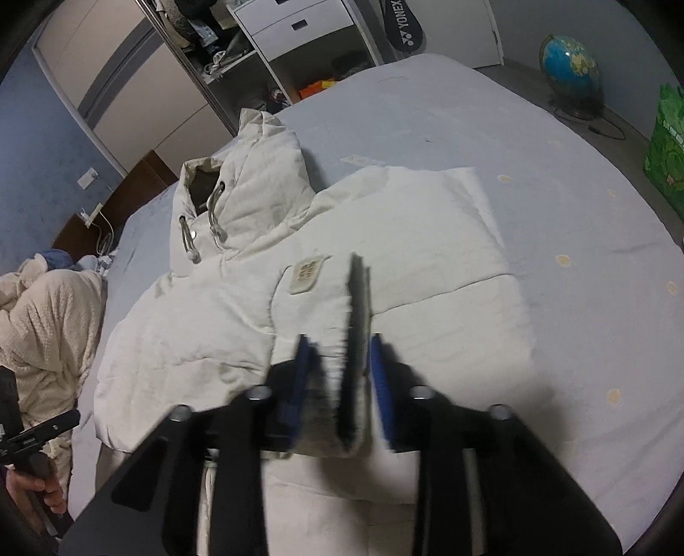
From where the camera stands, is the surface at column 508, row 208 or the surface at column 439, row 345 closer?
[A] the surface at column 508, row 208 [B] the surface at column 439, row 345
[B] the surface at column 439, row 345
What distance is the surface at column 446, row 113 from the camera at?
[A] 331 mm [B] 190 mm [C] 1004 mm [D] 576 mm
[A] 331 mm
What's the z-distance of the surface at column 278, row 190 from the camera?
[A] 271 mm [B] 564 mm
[A] 271 mm
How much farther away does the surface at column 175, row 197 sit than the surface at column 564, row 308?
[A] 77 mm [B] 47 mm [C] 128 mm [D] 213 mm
[D] 213 mm
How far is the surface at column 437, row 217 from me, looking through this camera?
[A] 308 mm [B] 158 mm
[B] 158 mm
